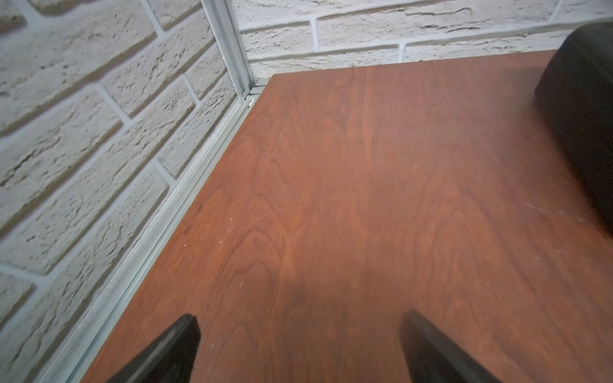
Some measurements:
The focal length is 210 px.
Farther one, the point at (261, 158) or the point at (254, 72)?
point at (254, 72)

Farther one, the point at (184, 33) or the point at (523, 102)?
point at (184, 33)

Farther one, the point at (536, 220) or the point at (50, 359)?
point at (50, 359)

Does the point at (382, 256) lie beyond 10 cm of the camera? (Y/N)
Y

